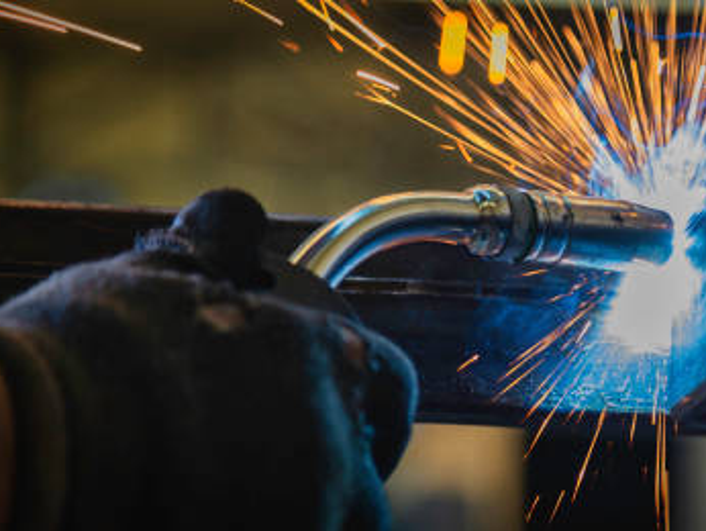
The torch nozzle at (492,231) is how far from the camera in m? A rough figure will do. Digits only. 0.55
